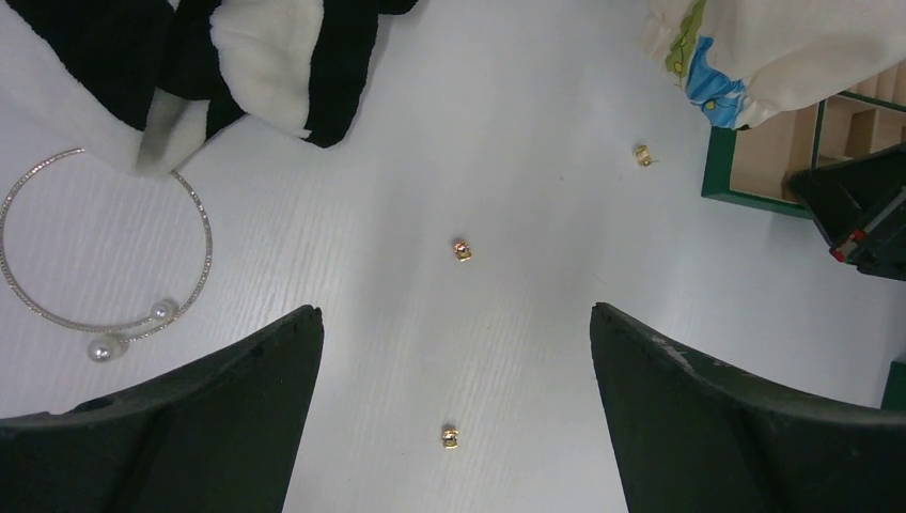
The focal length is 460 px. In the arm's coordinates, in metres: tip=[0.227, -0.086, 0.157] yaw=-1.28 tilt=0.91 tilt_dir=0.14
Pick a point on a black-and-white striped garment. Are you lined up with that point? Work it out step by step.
Black-and-white striped garment: at (137, 74)
Spot straight below the gripper: (415, 290)
Error right in the picture ≈ -0.137 m
Error up in the picture ≈ 0.109 m
Picture right, in the arm's axes = (cos(yaw), sin(yaw)) = (cos(-1.28), sin(-1.28)) = (0.287, -0.958)
Picture up, in the arm's axes = (-sin(yaw), cos(yaw)) = (0.958, 0.287)
Move = error right × picture right + error up × picture up = -0.137 × (0.287, -0.958) + 0.109 × (0.958, 0.287) = (0.065, 0.163) m
New position = tip + move = (0.227, -0.086) + (0.065, 0.163) = (0.292, 0.077) m
Distance to move = √(0.065² + 0.163²) = 0.175 m
Lined up (within 0.02 m)? 0.175 ≥ 0.02, so no
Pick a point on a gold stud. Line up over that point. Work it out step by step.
Gold stud: at (461, 246)
Spot straight below the gripper: (415, 290)
Error right in the picture ≈ 0.029 m
Error up in the picture ≈ 0.028 m
Picture right, in the arm's axes = (cos(yaw), sin(yaw)) = (cos(-1.28), sin(-1.28)) = (0.287, -0.958)
Picture up, in the arm's axes = (-sin(yaw), cos(yaw)) = (0.958, 0.287)
Move = error right × picture right + error up × picture up = 0.029 × (0.287, -0.958) + 0.028 × (0.958, 0.287) = (0.035, -0.020) m
New position = tip + move = (0.227, -0.086) + (0.035, -0.020) = (0.262, -0.106) m
Distance to move = √(0.035² + (-0.020)²) = 0.040 m
Already lined up (within 0.02 m)? 0.040 ≥ 0.02, so no
